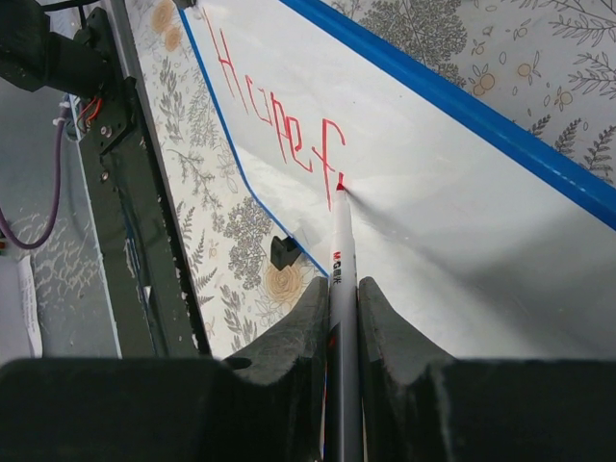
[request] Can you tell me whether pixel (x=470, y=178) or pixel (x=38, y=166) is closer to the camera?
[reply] pixel (x=470, y=178)
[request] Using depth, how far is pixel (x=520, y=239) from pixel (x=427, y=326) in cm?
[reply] 11.0
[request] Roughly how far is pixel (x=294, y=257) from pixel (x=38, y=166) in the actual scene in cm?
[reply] 51.7
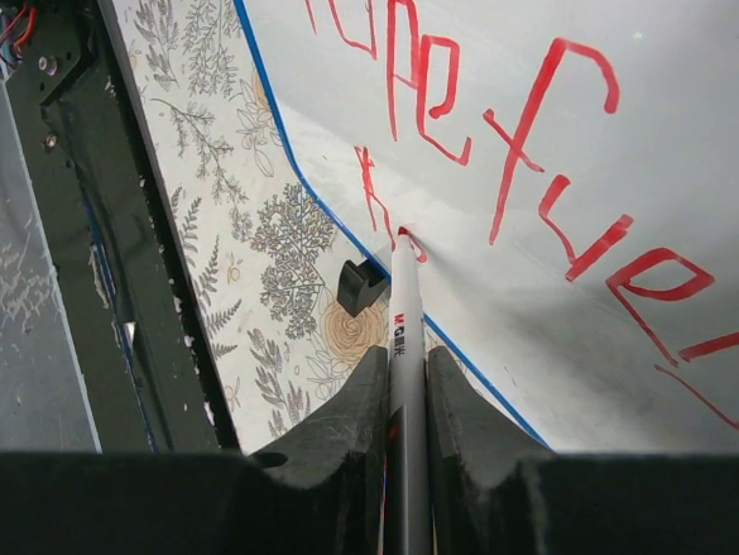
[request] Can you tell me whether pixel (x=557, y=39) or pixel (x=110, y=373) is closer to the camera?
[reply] pixel (x=557, y=39)
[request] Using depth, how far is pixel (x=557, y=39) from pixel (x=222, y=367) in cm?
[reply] 30.3
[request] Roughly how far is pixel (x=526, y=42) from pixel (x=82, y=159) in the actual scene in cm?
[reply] 41.2
